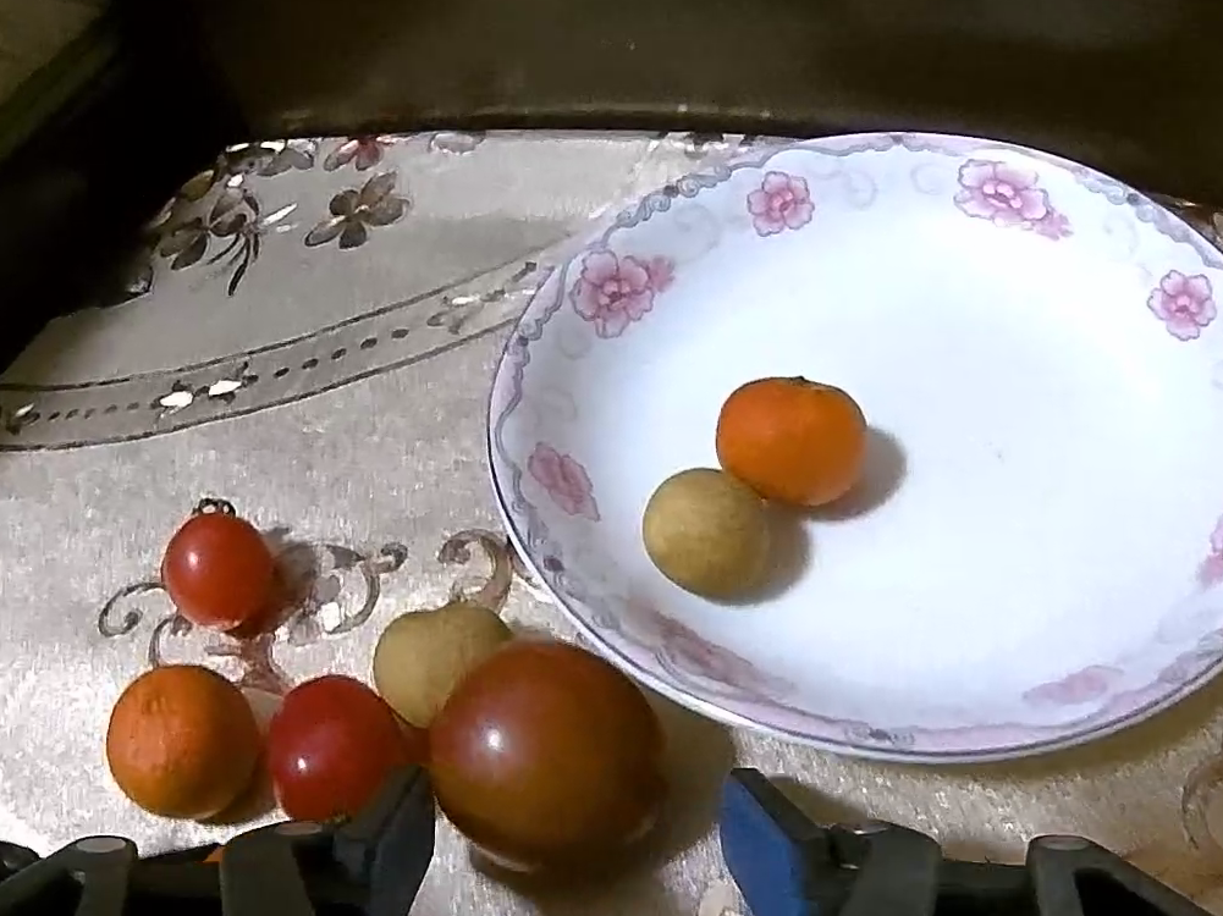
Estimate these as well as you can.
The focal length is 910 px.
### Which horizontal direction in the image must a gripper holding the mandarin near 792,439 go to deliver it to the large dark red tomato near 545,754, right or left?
left

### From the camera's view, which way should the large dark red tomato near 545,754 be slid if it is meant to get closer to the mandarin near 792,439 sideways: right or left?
right

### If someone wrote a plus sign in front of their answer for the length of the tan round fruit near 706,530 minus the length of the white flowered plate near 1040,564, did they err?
yes

